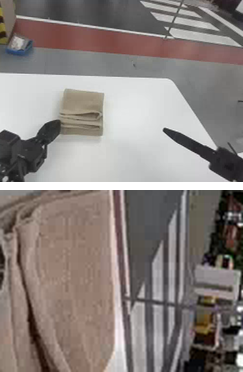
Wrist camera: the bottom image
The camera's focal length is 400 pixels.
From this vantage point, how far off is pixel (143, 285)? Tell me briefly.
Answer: That's 4.52 m.
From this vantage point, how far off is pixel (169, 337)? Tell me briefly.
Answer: That's 6.65 m.
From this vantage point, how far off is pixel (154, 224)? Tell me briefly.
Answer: That's 4.73 m.
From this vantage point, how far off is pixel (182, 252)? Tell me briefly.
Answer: That's 6.91 m.
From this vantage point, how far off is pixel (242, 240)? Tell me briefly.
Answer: That's 11.59 m.
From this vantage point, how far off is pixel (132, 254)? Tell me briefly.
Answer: That's 3.89 m.
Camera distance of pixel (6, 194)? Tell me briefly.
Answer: I'd say 0.33 m.
